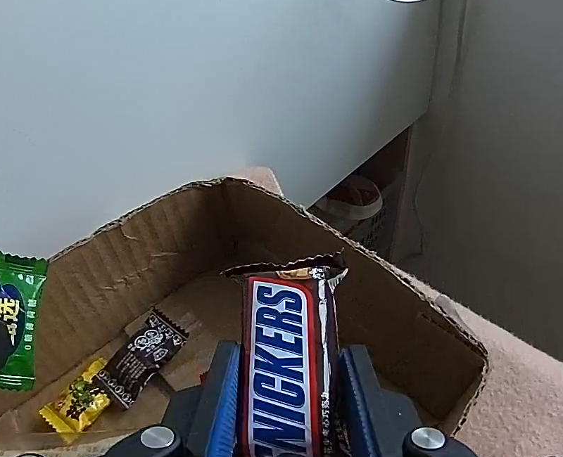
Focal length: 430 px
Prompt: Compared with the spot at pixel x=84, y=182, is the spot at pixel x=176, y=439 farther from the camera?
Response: no

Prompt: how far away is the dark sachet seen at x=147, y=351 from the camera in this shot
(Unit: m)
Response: 0.200 m from the camera.

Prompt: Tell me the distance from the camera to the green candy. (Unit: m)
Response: 0.115 m from the camera.

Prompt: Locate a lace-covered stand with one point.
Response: I'd need a view that shows the lace-covered stand, and this one doesn't.

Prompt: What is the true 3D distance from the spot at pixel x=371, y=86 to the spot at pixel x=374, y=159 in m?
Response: My estimate is 0.226 m.

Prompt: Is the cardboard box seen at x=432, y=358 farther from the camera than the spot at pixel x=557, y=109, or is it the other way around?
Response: The spot at pixel x=557, y=109 is deeper.

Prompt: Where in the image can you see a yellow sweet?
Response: x=77, y=400

